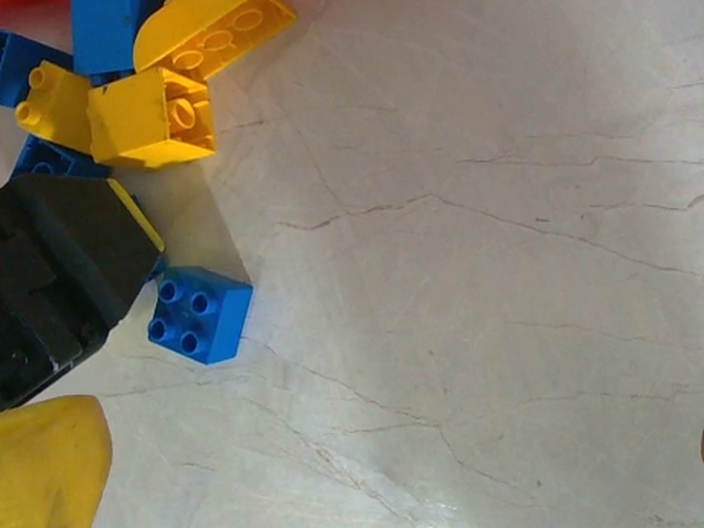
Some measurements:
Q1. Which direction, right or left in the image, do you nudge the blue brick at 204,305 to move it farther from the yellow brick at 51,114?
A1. right

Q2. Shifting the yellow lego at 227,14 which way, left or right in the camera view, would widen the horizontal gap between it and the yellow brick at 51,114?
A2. right

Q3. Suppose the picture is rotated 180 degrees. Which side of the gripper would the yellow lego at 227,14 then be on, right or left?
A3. right

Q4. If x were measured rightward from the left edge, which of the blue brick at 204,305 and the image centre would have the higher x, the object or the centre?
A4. the centre

